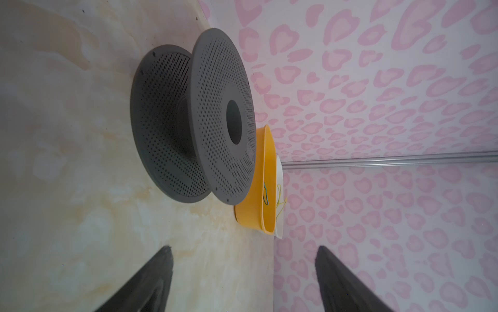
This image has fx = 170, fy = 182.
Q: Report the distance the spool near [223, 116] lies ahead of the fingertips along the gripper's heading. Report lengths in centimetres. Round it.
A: Something like 13 cm.
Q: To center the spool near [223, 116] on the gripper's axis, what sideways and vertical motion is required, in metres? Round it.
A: You'd move 0.02 m to the left and 0.04 m up.
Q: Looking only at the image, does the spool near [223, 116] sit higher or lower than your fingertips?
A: The spool near [223, 116] is higher in the image.
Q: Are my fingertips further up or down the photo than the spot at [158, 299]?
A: The fingertips are further up in the photo.
